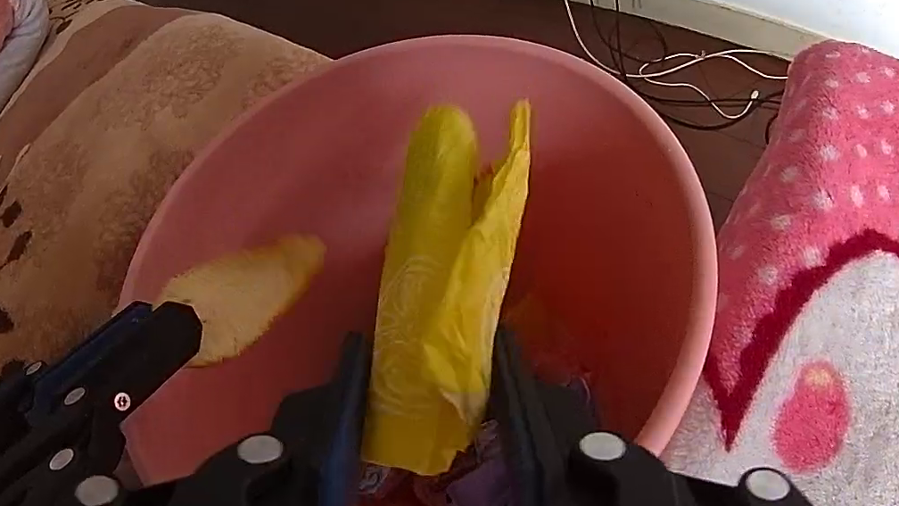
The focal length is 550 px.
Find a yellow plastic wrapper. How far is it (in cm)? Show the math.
Location: (455, 228)
Opposite edges: (382, 269), (504, 293)
Apparent size = √((504 - 382)² + (293 - 269)²) = 124 px
Real size ≈ 2.6 cm
Distance from the camera = focal length × real size / apparent size = 550 × 2.6 / 124 = 11.5 cm
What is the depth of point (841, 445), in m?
0.12
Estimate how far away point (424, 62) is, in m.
0.24
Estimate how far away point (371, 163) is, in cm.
27.9
